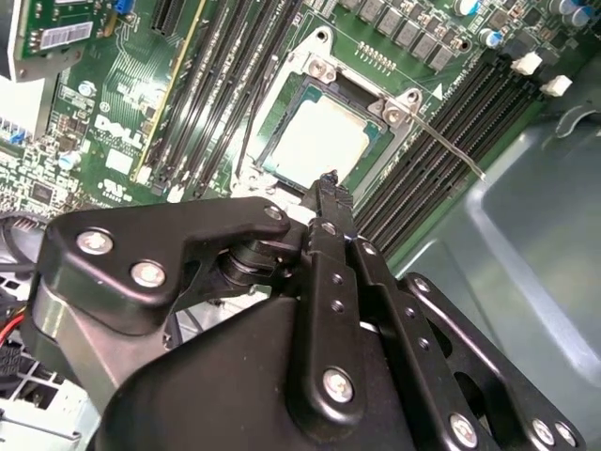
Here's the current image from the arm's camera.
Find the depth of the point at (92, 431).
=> Around 223mm.
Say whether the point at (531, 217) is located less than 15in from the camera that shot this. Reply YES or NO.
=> YES.
